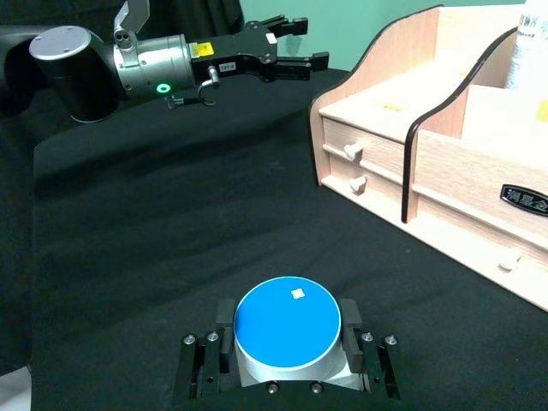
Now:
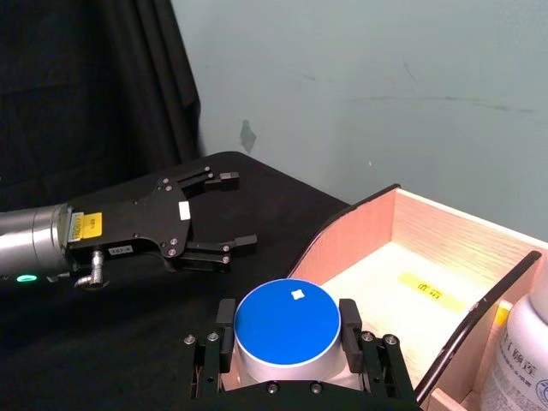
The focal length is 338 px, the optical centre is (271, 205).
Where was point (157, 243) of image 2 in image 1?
[255, 56]
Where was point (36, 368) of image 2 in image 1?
[159, 181]
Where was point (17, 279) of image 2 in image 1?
[157, 88]
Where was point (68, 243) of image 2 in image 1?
[191, 59]
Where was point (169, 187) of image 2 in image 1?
[255, 26]
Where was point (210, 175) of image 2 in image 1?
[285, 20]
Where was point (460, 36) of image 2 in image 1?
out of view
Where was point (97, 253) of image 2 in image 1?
[211, 66]
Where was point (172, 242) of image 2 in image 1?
[267, 55]
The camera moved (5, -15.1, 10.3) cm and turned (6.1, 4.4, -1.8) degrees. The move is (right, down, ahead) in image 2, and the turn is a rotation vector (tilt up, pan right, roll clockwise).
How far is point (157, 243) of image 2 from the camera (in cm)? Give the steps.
In image 1: (255, 56)
Lens distortion: small
With the camera's turn undone = (255, 56) rotated by (-6.1, -4.4, 1.8) degrees = (234, 96)
Parallax in y = 96 - 243 = -147 px
Pixels from centre = 96 - 205 = -109 px
Depth = (focal length · move down - pixels from centre · move ahead) / parallax = (338 · (-15.1) - (-109) · 10.3) / (-147) = (-5103.8 - (-1122.7)) / (-147) = -3981.1 / (-147) = 27.1 cm
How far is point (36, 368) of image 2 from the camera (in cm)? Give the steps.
In image 1: (159, 181)
Lens distortion: small
With the camera's turn undone = (159, 181) rotated by (-6.1, -4.4, 1.8) degrees = (130, 213)
Parallax in y = 213 - 368 = -155 px
Pixels from centre = 213 - 205 = 8 px
Depth = (focal length · move down - pixels from centre · move ahead) / parallax = (338 · (-15.1) - 8 · 10.3) / (-155) = (-5103.8 - 82.4) / (-155) = -5186.2 / (-155) = 33.5 cm
